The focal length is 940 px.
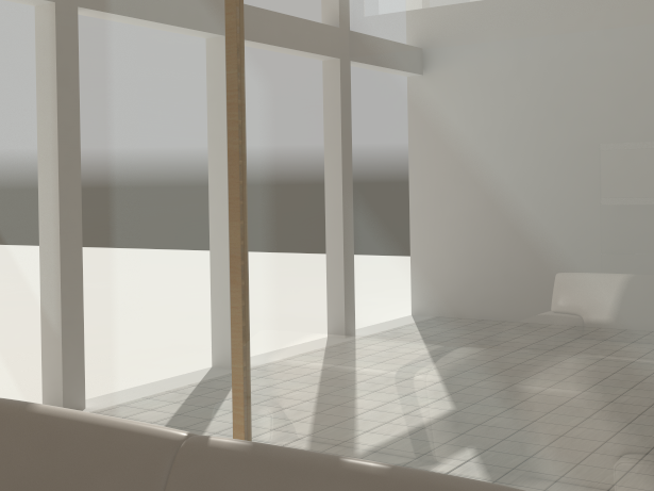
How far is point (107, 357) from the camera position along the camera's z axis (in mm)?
3592

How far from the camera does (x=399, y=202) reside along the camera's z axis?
2864mm

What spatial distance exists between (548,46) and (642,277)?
666 mm

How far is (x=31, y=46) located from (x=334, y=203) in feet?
5.19

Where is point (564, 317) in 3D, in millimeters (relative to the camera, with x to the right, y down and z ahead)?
(642, 194, 2623)

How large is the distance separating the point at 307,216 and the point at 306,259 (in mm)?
138

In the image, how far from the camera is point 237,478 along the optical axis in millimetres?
2196

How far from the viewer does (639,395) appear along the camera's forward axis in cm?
253

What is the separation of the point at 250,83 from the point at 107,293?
103 cm

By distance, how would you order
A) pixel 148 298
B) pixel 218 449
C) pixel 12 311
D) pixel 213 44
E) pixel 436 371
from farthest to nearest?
pixel 12 311
pixel 148 298
pixel 213 44
pixel 436 371
pixel 218 449

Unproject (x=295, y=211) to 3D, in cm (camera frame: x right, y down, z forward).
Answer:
(-10, -11, 307)

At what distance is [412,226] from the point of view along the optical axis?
9.34ft

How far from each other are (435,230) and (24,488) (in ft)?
4.44

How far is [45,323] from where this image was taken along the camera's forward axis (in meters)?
3.77

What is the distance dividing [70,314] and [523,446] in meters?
1.86

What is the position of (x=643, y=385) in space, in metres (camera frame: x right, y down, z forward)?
(0.82, 0.36, 2.52)

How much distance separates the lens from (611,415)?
8.44 feet

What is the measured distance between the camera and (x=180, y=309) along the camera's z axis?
11.1 ft

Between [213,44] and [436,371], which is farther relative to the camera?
[213,44]

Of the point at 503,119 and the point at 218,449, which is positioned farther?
the point at 503,119

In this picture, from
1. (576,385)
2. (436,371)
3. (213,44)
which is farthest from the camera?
(213,44)

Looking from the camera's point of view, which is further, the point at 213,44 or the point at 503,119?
the point at 213,44

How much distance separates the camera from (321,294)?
303cm
